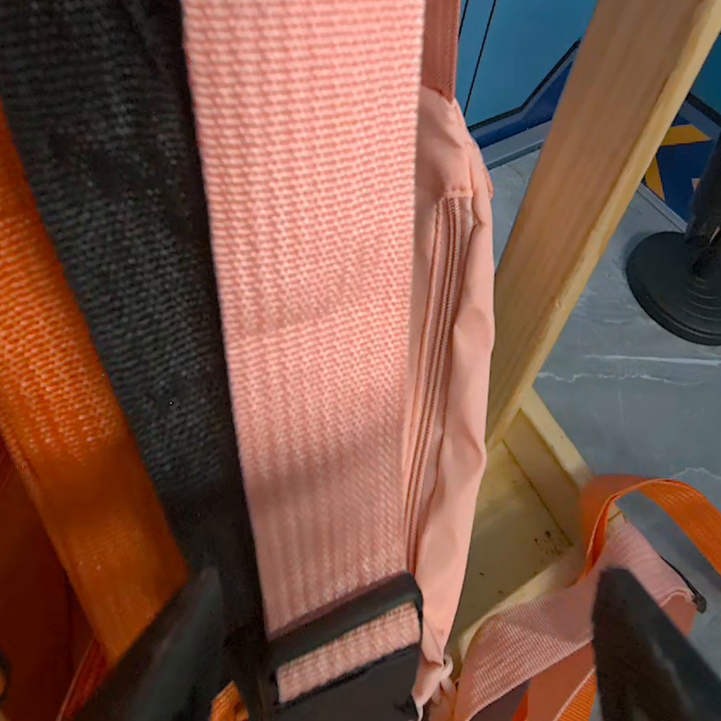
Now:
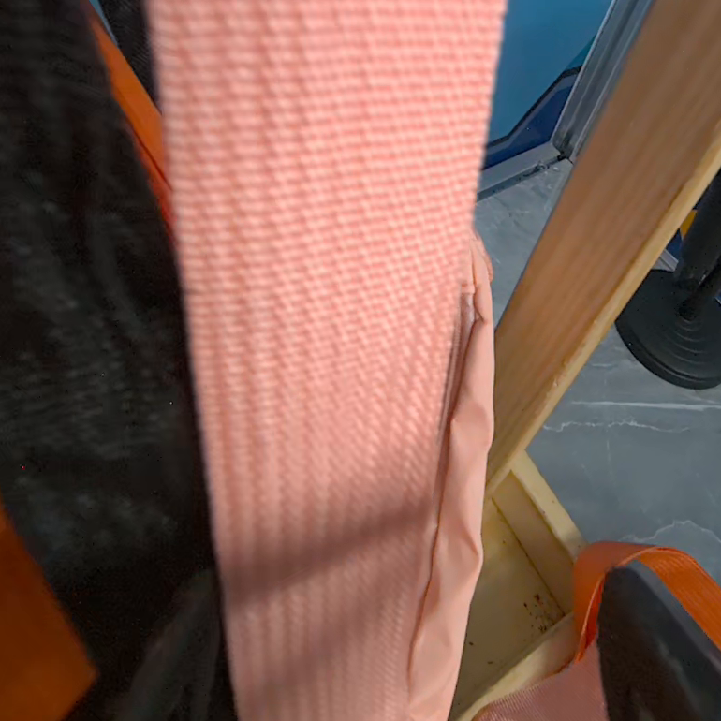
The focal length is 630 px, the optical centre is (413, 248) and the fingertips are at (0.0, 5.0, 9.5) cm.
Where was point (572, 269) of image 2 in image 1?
[567, 187]
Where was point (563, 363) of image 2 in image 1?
[563, 282]
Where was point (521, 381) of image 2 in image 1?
[525, 304]
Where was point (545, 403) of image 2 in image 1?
[549, 327]
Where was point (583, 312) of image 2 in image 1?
[579, 227]
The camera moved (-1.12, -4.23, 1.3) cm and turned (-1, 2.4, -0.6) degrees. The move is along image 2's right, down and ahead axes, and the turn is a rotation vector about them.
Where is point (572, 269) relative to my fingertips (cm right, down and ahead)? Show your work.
In image 1: (567, 187)
Lens distortion: small
Corrected for the turn = (567, 187) rotated by (1, -2.4, 0.6) degrees = (540, 178)
Disparity in y = 178 − 269 = -91 px
Pixels from centre = 178 − 248 = -70 px
Depth = (focal length × move down − pixels from centre × move ahead) ÷ disparity = (630 × (-4.23) − (-70) × 1.3) ÷ (-91) = (-2664.9 − (-91)) ÷ (-91) = -2573.9 ÷ (-91) = 28.3 cm
Right of the camera = (x − centre x) × depth ÷ focal length = (572 − 413) × 28.3 ÷ 630 = 7.1 cm
Down from the camera = (y − centre y) × depth ÷ focal length = (269 − 248) × 28.3 ÷ 630 = 0.9 cm
Offset = (right, down, depth) − fingertips = (7.1, 0.9, 28.3) − (0.0, 5.0, 9.5) = (7.1, -4.1, 18.8) cm
Is that point where the fingertips would close? no
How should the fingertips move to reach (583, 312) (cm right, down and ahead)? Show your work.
In image 1: (579, 227)
Lens distortion: small
Corrected for the turn = (579, 227) rotated by (1, -2.4, 0.6) degrees = (551, 218)
Disparity in y = 218 − 312 = -94 px
Pixels from centre = 218 − 248 = -30 px
Depth = (focal length × move down − pixels from centre × move ahead) ÷ disparity = (630 × (-4.23) − (-30) × 1.3) ÷ (-94) = (-2664.9 − (-39)) ÷ (-94) = -2625.9 ÷ (-94) = 27.9 cm
Right of the camera ≈ 7.6 cm
Down from the camera ≈ 2.6 cm
Offset = (right, down, depth) − fingertips = (7.6, 2.6, 27.9) − (0.0, 5.0, 9.5) = (7.6, -2.4, 18.4) cm
Is that point where the fingertips would close? no
